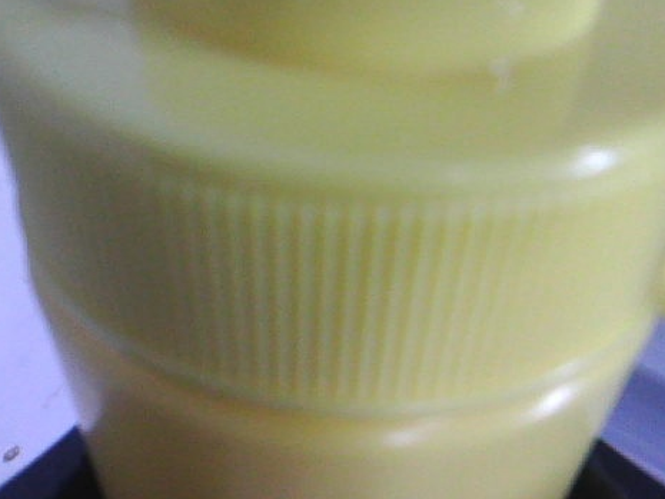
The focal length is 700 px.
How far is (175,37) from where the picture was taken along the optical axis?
0.066m

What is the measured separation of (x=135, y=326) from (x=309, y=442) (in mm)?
18

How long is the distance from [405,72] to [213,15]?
19mm

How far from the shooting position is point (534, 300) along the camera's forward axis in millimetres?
60

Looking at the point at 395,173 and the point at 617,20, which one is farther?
the point at 617,20

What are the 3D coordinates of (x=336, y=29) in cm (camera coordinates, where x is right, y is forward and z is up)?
(0.0, 6.6, 2.1)

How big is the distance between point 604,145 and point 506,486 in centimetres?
3.7

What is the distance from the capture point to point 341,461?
60mm

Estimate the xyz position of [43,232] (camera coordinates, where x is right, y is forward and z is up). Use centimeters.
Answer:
(-2.6, 6.2, 0.2)

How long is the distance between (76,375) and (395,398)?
32 millimetres

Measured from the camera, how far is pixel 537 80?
72mm

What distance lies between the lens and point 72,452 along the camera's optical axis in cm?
7.7

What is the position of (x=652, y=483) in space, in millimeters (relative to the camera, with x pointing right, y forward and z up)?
(32, 72, -24)

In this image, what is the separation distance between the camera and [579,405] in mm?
69

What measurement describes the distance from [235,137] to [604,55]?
0.074 meters

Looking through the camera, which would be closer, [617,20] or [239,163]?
[239,163]

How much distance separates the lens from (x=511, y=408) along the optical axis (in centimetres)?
6.4

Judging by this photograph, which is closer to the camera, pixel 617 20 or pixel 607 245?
pixel 607 245

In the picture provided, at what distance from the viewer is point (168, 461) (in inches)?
2.60

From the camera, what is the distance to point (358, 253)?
0.054m
